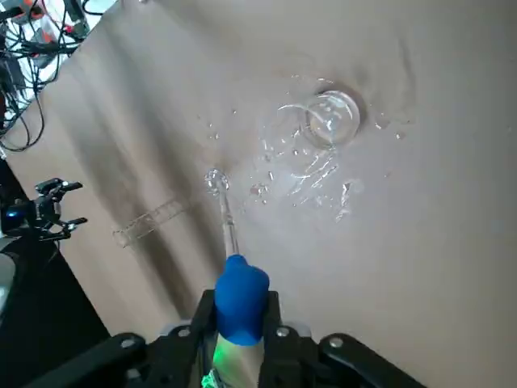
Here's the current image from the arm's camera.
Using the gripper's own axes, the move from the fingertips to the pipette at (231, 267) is 0.5 cm to the left, 2.0 cm up and 0.2 cm back.
